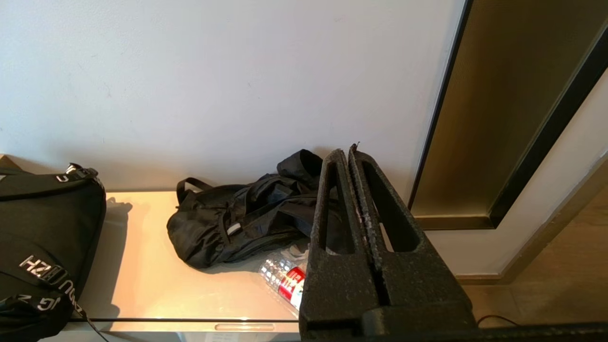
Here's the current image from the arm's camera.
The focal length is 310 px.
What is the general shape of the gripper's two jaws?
The jaws are tapered and roughly triangular, narrowing towards their tips.
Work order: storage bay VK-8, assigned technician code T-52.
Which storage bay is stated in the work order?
The work order states storage bay VK-8.
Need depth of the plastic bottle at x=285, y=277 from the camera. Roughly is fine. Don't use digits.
sixty-two centimetres
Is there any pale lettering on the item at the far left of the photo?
Yes, pale lettering is visible on the item at the far left.
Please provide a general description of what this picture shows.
The picture shows two black bags and a clear plastic bottle with a red and white label on a pale surface against a light wall, with the black jaws of a gripper in the foreground.
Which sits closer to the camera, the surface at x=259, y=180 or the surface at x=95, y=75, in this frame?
the surface at x=95, y=75
